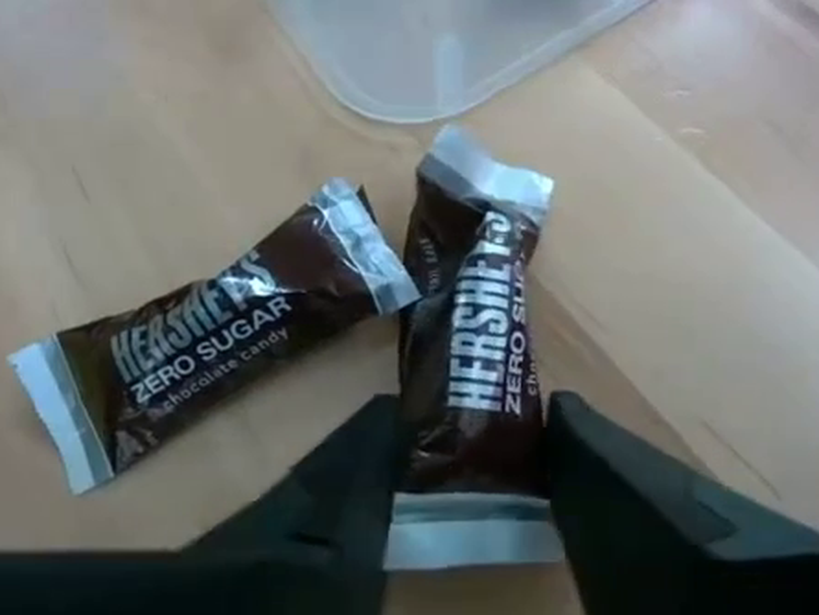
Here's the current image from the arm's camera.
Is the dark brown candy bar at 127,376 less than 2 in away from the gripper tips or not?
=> No.
